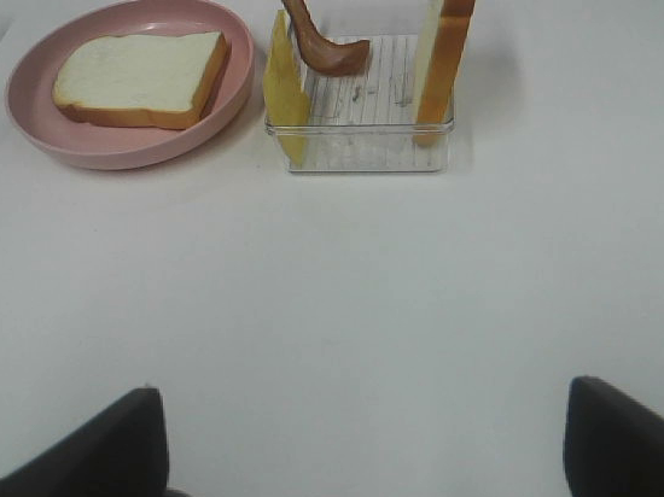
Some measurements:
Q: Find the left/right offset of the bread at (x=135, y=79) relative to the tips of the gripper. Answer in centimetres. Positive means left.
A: 17.2
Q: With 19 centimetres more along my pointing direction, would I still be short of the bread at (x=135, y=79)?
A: Yep
